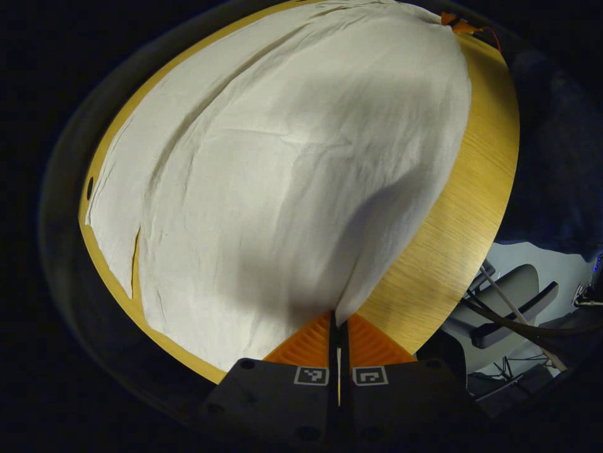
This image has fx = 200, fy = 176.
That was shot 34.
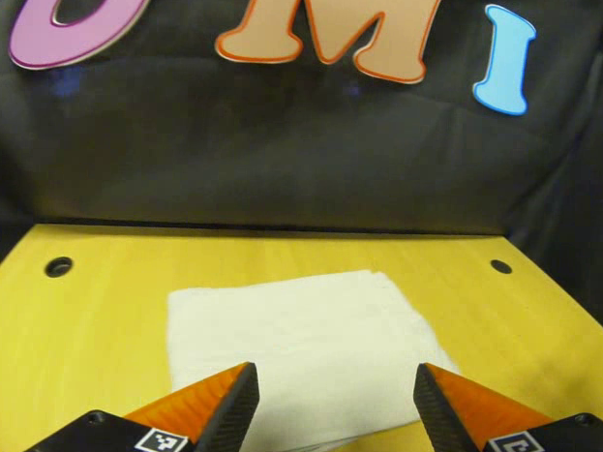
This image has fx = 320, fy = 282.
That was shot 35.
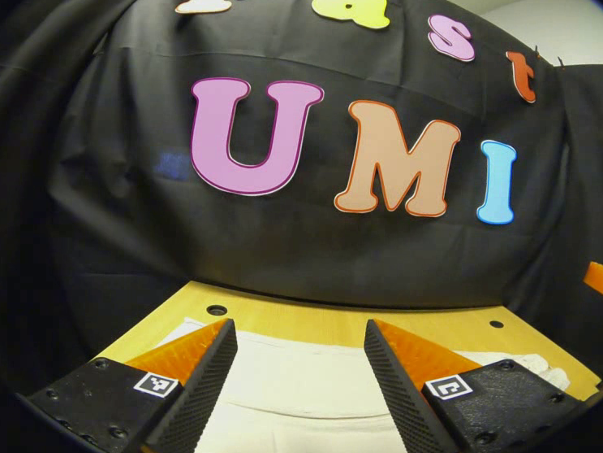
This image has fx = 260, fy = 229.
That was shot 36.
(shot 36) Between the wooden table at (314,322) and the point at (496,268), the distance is 548 millimeters.
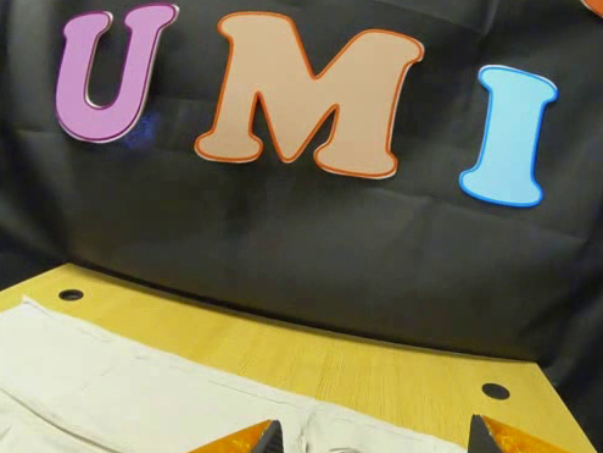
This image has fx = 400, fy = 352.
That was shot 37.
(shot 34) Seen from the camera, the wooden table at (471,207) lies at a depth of 97 millimeters.
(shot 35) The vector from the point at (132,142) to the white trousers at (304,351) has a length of 393 millimeters.
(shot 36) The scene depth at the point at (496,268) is 596 millimeters.
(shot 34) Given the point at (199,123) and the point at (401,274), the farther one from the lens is the point at (199,123).
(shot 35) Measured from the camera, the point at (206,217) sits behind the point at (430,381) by 381 millimeters.
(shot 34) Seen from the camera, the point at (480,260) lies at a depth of 97 millimeters.
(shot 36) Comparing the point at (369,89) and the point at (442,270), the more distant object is the point at (442,270).
